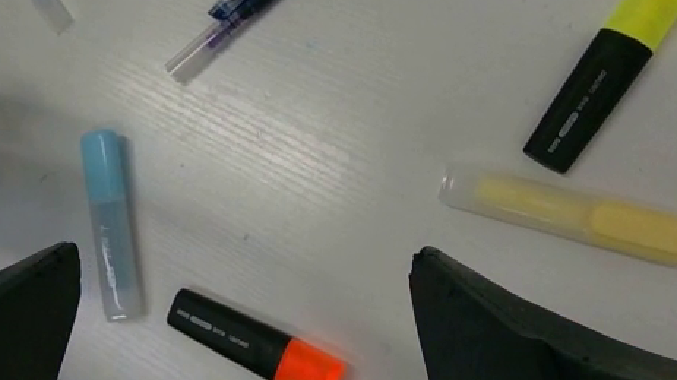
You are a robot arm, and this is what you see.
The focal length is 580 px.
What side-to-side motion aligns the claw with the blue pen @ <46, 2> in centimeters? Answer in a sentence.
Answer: The TCP must translate sideways to align with the blue pen @ <46, 2>, by 14.7cm left.
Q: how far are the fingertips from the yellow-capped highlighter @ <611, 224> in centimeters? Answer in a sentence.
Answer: The straight-line distance between the gripper tips and the yellow-capped highlighter @ <611, 224> is 21.6cm.
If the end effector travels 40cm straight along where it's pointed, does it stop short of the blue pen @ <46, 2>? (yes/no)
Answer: no
